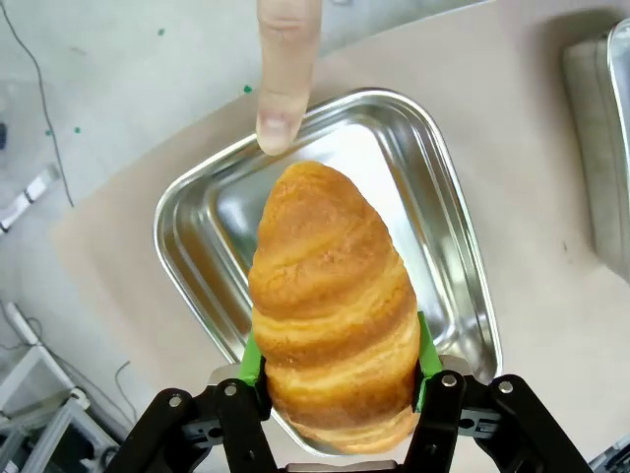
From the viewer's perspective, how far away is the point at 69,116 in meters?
0.978

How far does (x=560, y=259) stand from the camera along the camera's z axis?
0.718 ft

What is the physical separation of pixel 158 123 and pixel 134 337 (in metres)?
0.981

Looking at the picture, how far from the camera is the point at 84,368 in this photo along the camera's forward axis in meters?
1.300

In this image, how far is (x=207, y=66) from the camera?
0.966 meters

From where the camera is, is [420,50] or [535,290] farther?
[535,290]

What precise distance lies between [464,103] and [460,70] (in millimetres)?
19

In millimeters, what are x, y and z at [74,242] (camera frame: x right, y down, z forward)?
(-157, 1, 196)

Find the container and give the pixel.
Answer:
[463, 266]

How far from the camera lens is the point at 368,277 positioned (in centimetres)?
10.4

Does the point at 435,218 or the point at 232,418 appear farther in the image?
the point at 435,218

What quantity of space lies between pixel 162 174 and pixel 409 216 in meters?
0.141

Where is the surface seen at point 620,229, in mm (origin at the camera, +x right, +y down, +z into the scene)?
(192, -8, 166)

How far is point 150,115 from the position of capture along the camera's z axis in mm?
1006

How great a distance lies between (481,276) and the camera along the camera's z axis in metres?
0.155

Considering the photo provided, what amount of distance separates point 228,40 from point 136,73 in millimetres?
319

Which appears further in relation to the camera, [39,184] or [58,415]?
[58,415]

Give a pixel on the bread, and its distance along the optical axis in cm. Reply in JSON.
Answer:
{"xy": [334, 305], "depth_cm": 10.3}

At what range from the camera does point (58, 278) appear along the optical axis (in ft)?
3.799
